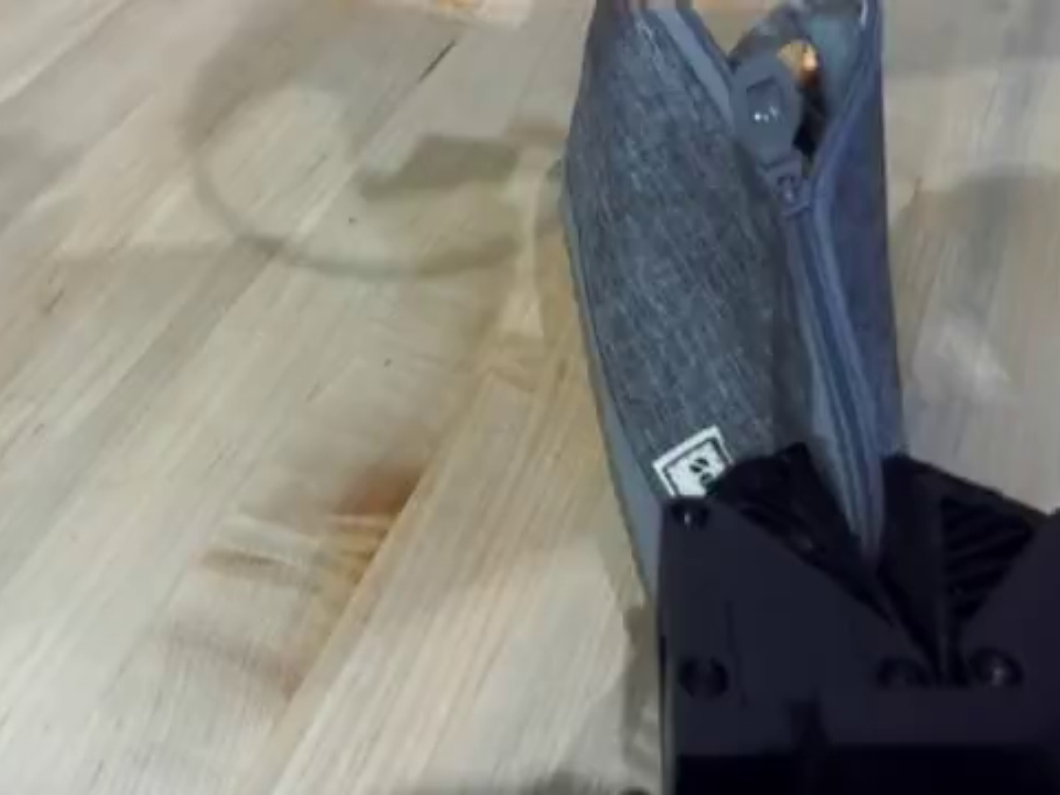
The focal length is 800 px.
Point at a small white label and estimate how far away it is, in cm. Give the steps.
Pixel: (696, 462)
Edges: (665, 486), (724, 448)
Size in pixels = sqrt((724 - 665)**2 + (486 - 448)**2) = 70 px
Physical size ~ 1.9 cm
Depth = focal length * physical size / size in pixels = 800 * 1.9 / 70 = 21.7 cm
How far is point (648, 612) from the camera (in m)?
0.239
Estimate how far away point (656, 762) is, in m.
0.220
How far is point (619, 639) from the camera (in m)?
0.235
